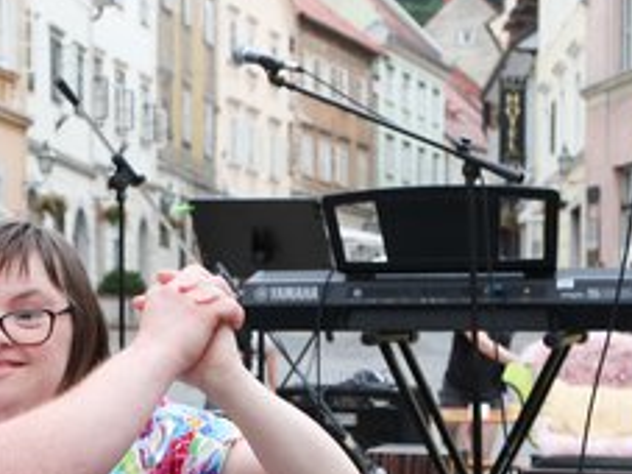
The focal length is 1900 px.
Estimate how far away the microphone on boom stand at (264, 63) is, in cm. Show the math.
Opposite edges: (244, 49), (300, 72)
Real size: about 12.3 cm
Apparent size = sqrt((300 - 244)^2 + (72 - 49)^2) = 61 px
Depth = focal length * real size / apparent size = 1900 * 12.3 / 61 = 383.1 cm
